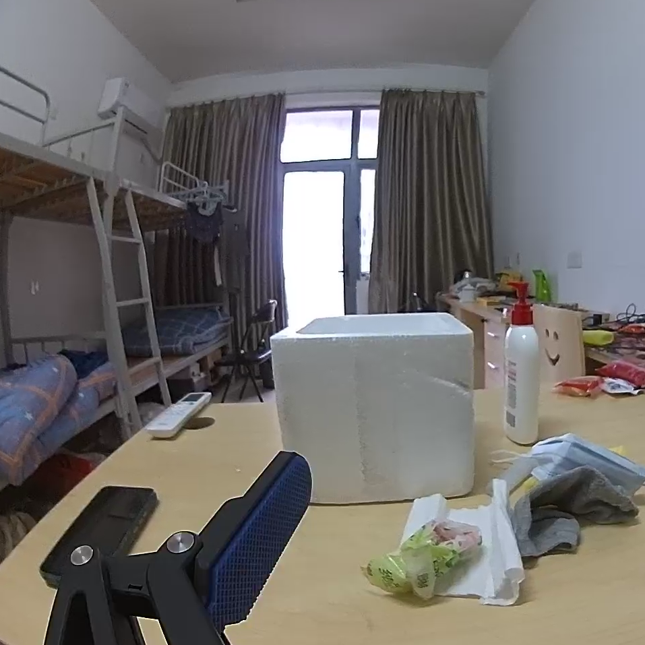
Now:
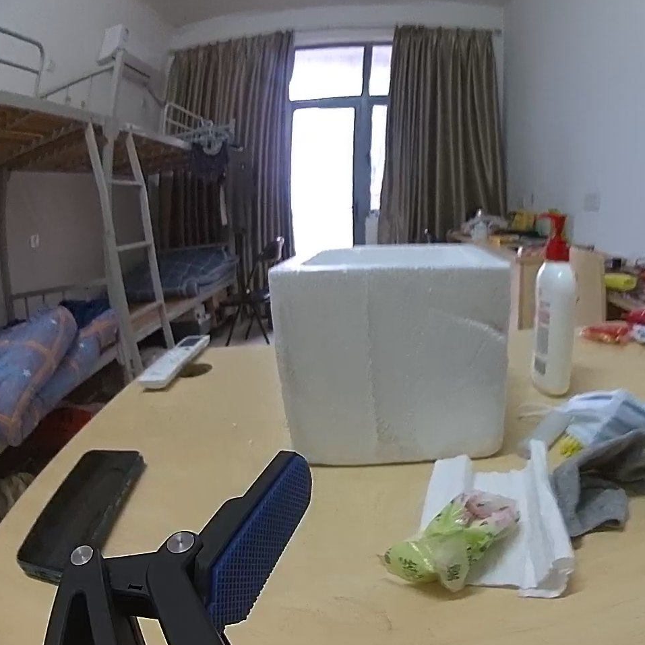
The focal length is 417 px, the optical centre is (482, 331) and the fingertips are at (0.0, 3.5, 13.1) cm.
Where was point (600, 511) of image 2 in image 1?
[554, 537]
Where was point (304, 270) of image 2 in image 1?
[299, 337]
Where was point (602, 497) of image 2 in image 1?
[555, 525]
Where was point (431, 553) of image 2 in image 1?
[404, 564]
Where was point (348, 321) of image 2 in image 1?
[336, 382]
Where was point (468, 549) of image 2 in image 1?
[434, 561]
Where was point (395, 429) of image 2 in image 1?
[379, 470]
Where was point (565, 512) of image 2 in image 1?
[519, 535]
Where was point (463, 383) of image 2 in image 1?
[437, 433]
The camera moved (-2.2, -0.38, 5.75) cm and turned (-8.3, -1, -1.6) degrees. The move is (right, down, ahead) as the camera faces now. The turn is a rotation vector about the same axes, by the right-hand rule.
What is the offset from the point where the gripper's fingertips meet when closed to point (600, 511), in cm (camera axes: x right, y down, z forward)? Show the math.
Same point in image 1: (554, 537)
Lens distortion: too large to triangulate
Estimated depth ≈ 25.1 cm
Right of the camera ≈ 7.9 cm
Down from the camera ≈ 12.0 cm
Offset = (right, down, depth) - fingertips = (7.9, 12.0, 25.1) - (0.0, 3.5, 13.1) = (7.9, 8.5, 12.0) cm
Between the fingers? no
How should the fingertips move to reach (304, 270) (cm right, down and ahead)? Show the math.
Same point in image 1: (299, 337)
Lens distortion: too large to triangulate
Estimated depth ≈ 26.6 cm
Right of the camera ≈ -12.2 cm
Down from the camera ≈ -4.2 cm
Offset = (right, down, depth) - fingertips = (-12.2, -4.2, 26.6) - (0.0, 3.5, 13.1) = (-12.2, -7.7, 13.5) cm
Between the fingers? no
